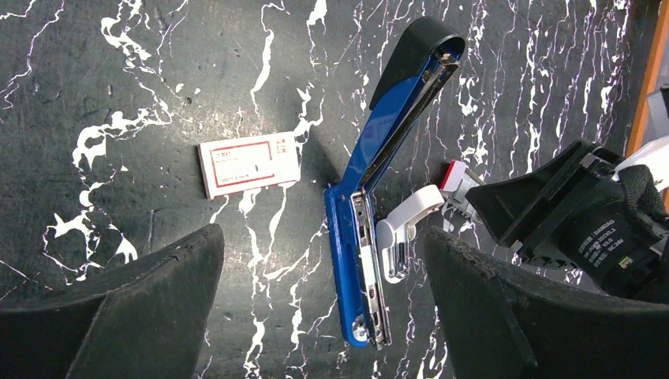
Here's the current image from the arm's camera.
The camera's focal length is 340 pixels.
1. Is my end effector aligned on the stapler seen at (421, 67) inside 1 in? Yes or no?
No.
2. How much more forward travel do the fingers need to be level with the stapler seen at (421, 67)? Roughly is fine.
About 3 in.
